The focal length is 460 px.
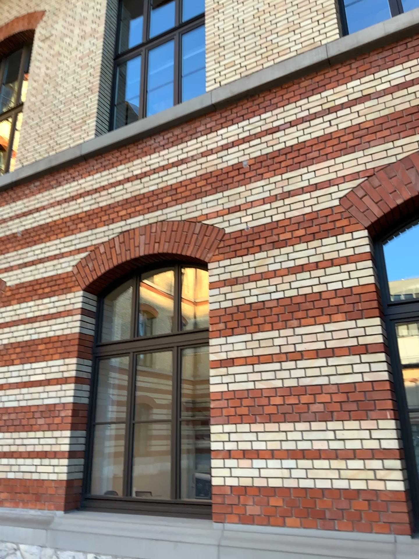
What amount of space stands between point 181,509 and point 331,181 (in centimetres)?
335

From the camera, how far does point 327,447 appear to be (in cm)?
362

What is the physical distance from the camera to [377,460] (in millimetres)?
3412

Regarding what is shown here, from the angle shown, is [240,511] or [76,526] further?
[76,526]

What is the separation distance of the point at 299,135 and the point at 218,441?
3021mm

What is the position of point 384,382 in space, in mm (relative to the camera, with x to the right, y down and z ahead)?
(1341, 829, 3545)

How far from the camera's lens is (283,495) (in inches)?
144

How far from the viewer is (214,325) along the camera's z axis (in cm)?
444

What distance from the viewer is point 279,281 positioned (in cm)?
425

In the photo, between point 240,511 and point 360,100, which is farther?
point 360,100

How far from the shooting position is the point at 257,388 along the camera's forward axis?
404 centimetres

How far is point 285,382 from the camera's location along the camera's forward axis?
394cm

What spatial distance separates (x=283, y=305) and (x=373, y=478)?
4.99ft

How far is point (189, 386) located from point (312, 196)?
7.33ft

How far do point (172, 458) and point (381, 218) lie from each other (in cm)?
301

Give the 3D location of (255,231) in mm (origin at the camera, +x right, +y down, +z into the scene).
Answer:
(456, -411, 4531)

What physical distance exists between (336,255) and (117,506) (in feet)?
11.2

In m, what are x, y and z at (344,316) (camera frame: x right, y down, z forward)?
(1.13, 0.36, 3.86)

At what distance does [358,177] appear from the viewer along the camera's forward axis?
13.7ft

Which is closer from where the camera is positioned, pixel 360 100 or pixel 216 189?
pixel 360 100

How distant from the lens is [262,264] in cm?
439
